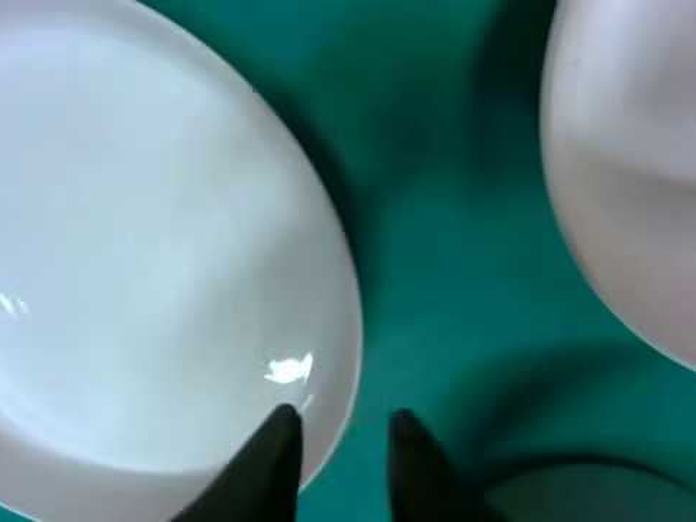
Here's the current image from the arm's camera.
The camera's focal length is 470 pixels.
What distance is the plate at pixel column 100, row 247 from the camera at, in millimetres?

157 mm

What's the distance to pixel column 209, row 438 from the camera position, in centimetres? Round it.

18 cm

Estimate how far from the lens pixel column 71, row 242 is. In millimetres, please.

159 mm

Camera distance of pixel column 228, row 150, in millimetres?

140 mm

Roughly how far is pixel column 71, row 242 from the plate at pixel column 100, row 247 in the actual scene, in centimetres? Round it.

1 cm

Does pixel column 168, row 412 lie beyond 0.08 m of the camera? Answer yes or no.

yes

